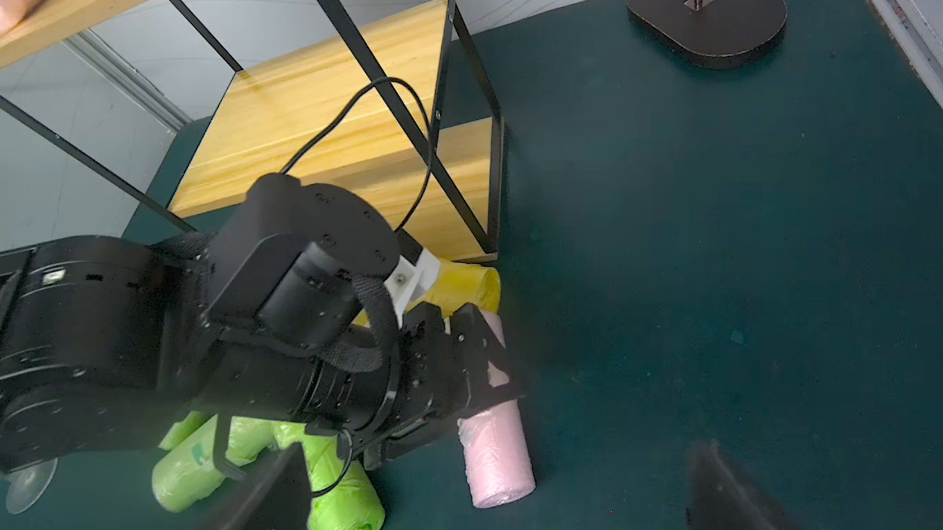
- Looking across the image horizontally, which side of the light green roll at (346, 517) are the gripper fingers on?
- Right
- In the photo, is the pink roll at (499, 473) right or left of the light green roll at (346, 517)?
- Right
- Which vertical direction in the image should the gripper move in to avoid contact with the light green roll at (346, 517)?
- Up
